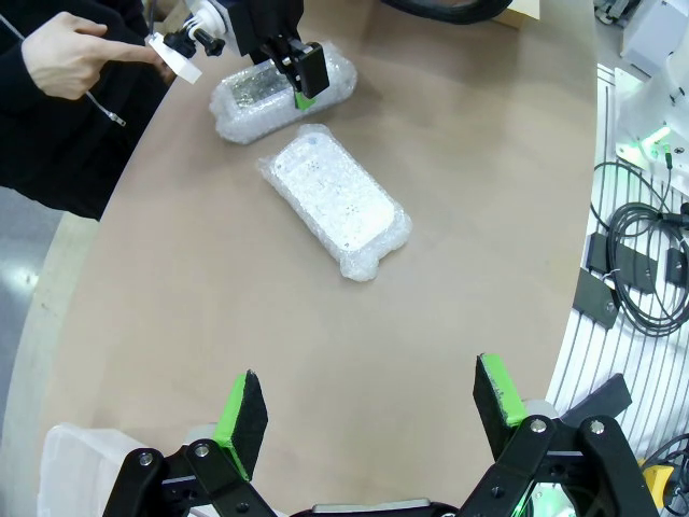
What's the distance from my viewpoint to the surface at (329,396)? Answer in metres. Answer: 0.397 m
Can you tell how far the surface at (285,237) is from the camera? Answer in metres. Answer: 0.434 m
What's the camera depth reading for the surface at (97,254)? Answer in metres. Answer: 0.445 m
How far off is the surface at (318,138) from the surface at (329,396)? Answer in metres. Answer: 0.275 m
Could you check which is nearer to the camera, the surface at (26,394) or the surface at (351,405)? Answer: the surface at (351,405)
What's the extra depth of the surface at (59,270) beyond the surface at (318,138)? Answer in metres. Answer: 0.978 m
